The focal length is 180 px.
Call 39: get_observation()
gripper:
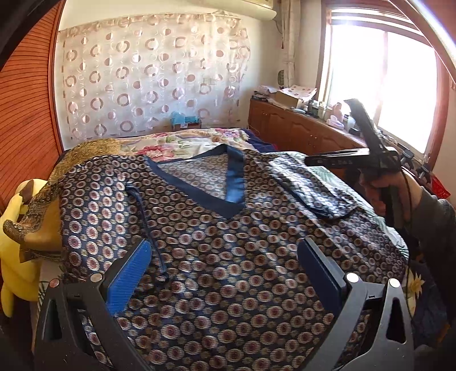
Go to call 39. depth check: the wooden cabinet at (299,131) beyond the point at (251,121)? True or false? false
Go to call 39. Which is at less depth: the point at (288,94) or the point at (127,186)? point at (127,186)
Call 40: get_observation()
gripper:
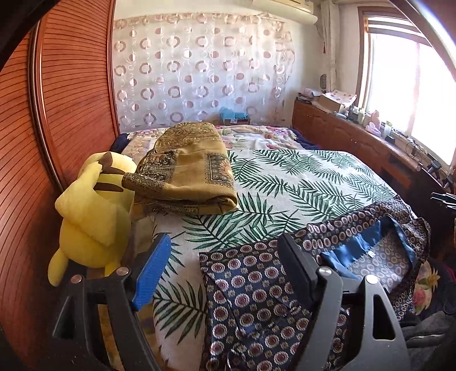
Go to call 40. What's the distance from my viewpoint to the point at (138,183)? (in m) 0.220
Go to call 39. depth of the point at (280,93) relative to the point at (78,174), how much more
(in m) 1.396
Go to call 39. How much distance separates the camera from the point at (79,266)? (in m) 0.124
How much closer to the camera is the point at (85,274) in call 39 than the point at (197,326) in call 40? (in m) 0.023
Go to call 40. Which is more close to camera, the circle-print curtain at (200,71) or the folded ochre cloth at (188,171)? folded ochre cloth
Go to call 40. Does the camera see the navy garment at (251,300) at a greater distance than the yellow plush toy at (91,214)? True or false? false
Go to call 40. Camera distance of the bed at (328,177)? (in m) 0.380
